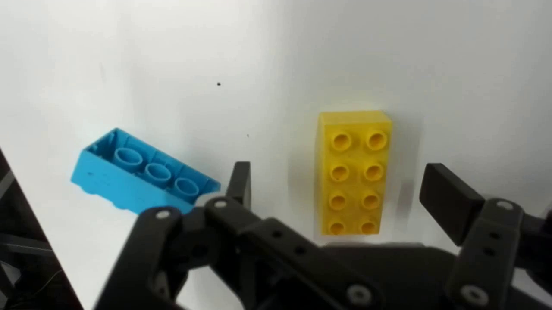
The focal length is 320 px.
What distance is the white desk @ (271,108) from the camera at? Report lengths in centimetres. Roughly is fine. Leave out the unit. 17
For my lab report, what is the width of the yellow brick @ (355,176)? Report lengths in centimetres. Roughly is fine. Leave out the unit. 3
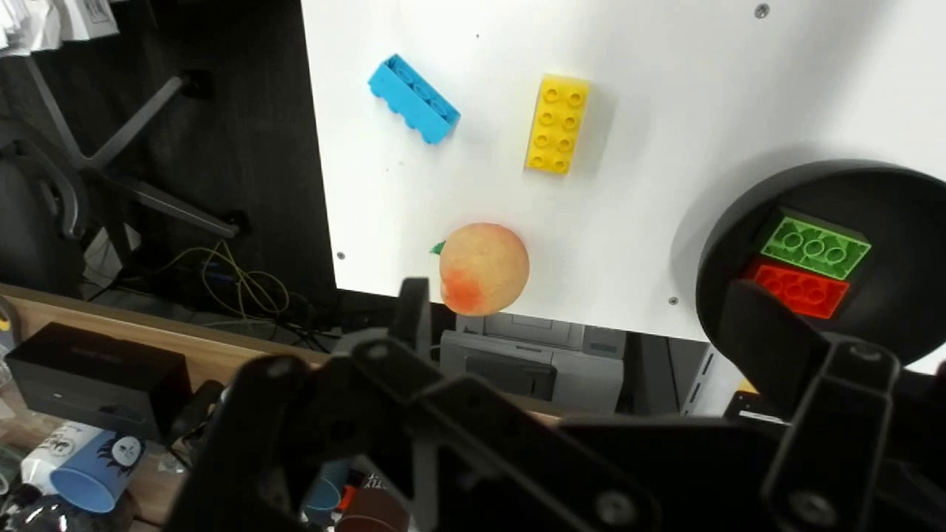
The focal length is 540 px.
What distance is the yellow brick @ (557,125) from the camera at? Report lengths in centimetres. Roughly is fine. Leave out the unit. 38
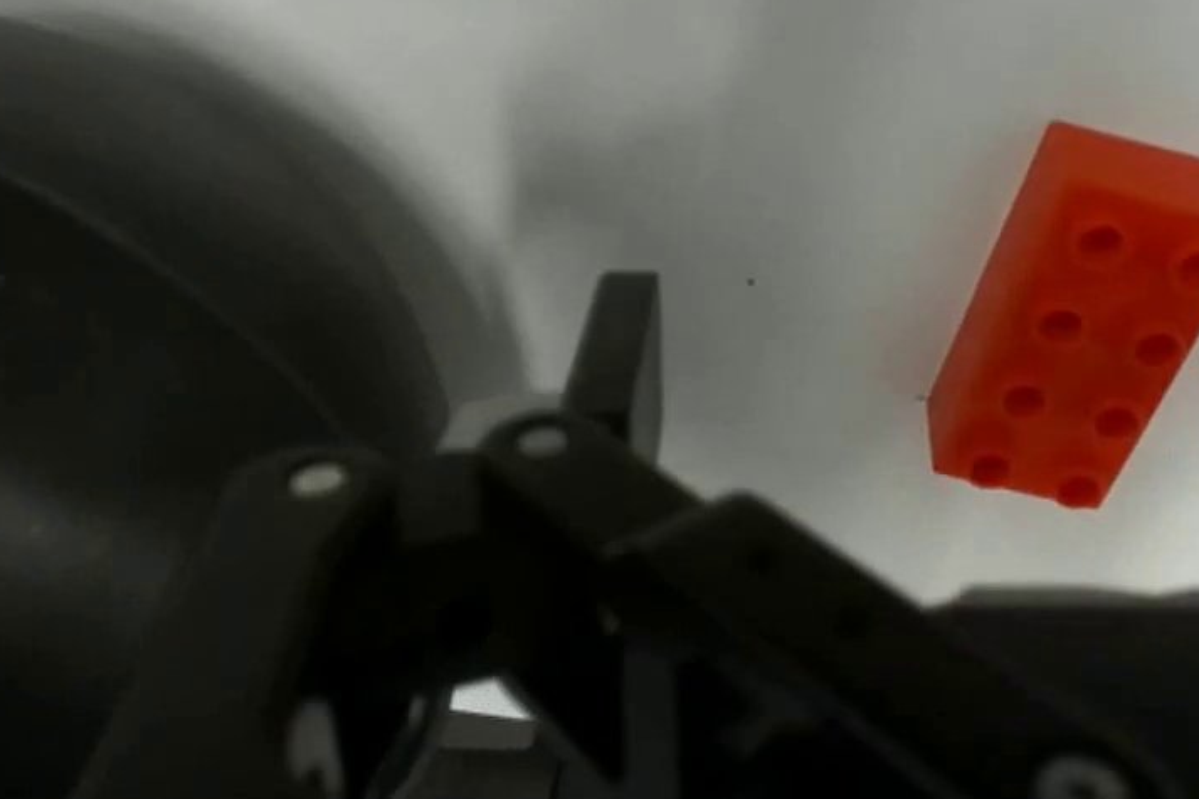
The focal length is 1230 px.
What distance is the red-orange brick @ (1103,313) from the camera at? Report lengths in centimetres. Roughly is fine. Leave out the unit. 19
